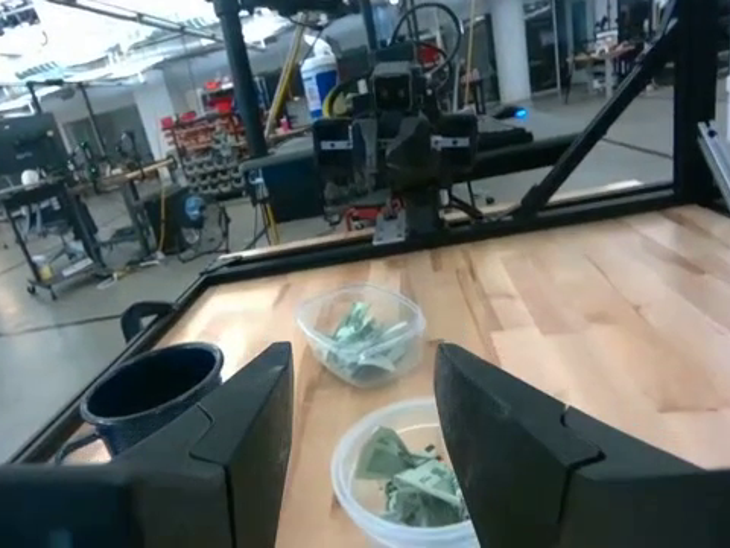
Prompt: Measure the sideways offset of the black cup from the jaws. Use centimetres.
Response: left 13 cm

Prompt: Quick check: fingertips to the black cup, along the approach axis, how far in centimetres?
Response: 19 cm

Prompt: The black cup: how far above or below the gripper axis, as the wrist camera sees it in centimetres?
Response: down 13 cm

